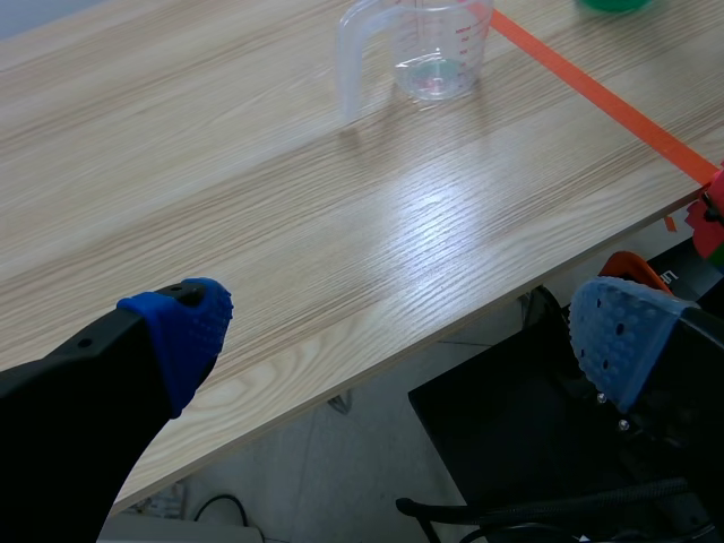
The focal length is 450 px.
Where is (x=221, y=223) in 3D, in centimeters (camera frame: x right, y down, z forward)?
(-11.1, -4.4, 34.1)

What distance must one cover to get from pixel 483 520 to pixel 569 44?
0.44 metres

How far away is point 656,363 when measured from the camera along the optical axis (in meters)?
0.09

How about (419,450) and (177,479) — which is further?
(419,450)

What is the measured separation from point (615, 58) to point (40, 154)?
52.8 centimetres

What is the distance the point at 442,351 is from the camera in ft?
3.39

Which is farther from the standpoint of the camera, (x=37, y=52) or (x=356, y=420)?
(x=356, y=420)

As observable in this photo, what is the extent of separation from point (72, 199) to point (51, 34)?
0.990ft

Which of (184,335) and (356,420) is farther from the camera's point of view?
(356,420)

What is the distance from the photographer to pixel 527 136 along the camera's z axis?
0.34 meters

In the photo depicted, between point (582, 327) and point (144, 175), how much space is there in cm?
38.0

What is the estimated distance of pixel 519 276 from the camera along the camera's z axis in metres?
0.28

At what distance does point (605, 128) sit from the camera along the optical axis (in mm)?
338

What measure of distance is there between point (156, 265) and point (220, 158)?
109 millimetres

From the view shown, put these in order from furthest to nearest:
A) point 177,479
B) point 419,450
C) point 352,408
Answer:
point 352,408
point 419,450
point 177,479

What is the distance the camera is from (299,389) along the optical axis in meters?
0.27

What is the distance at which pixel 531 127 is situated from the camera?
0.35 m

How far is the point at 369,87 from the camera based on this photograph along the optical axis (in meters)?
0.40

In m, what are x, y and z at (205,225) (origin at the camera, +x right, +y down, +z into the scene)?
(-0.123, -0.042, 0.342)

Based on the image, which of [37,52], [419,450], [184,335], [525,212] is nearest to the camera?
[184,335]

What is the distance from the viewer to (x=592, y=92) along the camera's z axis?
0.36m

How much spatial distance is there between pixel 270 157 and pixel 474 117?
0.17m

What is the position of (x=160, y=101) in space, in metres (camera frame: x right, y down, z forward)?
(-0.202, -0.176, 0.434)
